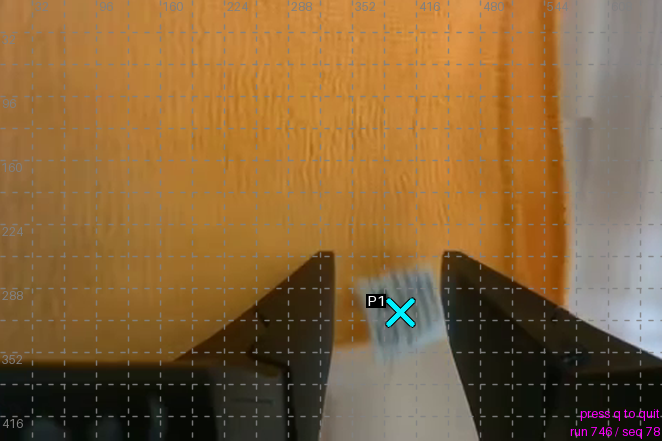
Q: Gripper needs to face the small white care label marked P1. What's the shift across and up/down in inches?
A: right: 0.1; down: 0.5
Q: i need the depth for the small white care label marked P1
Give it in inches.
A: 4.6
